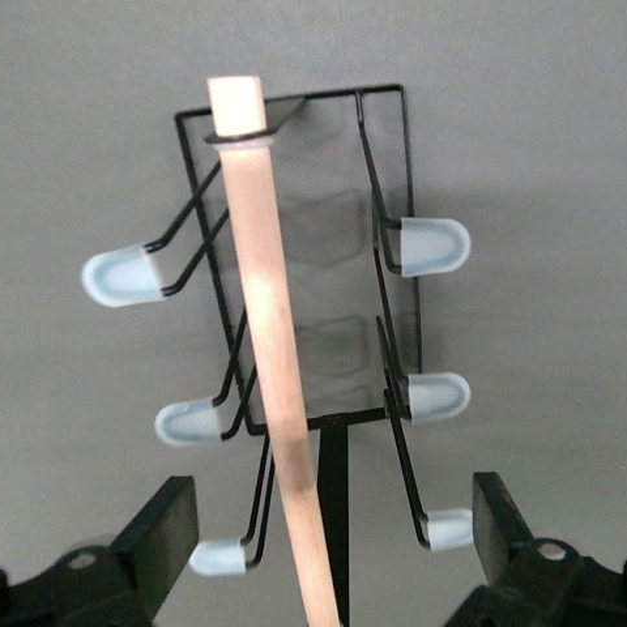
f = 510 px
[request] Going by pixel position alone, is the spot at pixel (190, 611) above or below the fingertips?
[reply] below
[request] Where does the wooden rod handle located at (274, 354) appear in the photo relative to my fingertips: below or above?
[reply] above
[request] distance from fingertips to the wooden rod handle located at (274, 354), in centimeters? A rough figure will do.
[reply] 6
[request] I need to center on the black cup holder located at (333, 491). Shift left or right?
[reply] left
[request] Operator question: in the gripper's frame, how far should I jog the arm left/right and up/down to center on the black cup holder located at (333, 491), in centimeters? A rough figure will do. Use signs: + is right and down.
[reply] (-1, 5)
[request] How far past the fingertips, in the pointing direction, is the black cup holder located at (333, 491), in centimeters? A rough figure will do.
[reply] 14
